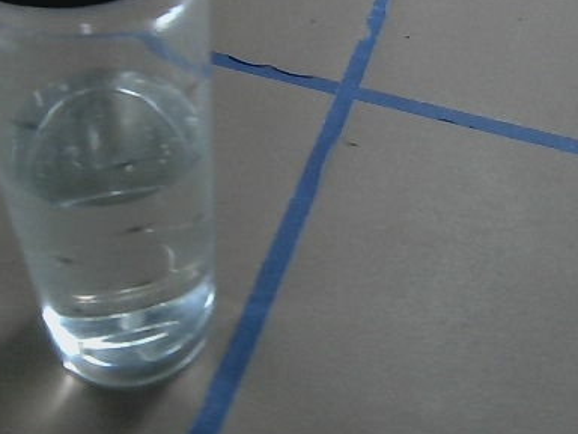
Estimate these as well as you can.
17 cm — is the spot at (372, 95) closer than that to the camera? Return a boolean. false
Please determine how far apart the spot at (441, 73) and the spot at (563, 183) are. 8.9 cm
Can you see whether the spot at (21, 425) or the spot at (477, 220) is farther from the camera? the spot at (477, 220)
